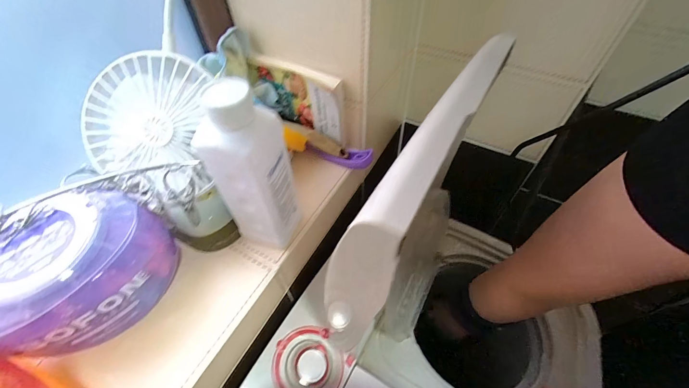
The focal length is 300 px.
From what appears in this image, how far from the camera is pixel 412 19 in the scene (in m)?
0.45

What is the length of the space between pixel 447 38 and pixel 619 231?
1.656 feet

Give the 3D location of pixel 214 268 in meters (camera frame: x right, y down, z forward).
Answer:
(-0.158, 0.091, 0.365)

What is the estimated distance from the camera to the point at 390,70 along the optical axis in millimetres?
479

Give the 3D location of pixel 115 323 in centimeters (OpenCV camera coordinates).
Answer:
(-22.2, 12.6, 28.9)

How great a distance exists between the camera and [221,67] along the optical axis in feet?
1.34

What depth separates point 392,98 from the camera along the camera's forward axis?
54.5cm

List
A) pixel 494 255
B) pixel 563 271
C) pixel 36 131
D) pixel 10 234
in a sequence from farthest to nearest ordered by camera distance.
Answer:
pixel 494 255 > pixel 36 131 > pixel 563 271 > pixel 10 234

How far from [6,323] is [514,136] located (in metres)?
0.63

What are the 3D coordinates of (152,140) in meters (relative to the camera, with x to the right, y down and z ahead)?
(-0.197, -0.055, 0.307)

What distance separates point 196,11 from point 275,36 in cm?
10.2

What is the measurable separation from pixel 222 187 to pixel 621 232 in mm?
353

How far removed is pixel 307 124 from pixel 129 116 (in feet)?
0.74

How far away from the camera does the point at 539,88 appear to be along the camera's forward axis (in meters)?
0.44

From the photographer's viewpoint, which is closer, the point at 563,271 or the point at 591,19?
the point at 563,271

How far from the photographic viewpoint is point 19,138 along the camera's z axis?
1.103 feet

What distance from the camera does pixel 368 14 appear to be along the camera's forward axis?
0.34 metres

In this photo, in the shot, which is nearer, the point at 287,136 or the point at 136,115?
the point at 136,115

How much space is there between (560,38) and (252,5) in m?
0.40

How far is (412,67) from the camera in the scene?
1.658 feet

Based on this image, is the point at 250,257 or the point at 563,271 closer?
the point at 563,271

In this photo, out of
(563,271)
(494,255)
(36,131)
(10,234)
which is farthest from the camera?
(494,255)

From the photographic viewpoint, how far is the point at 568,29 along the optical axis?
0.37m
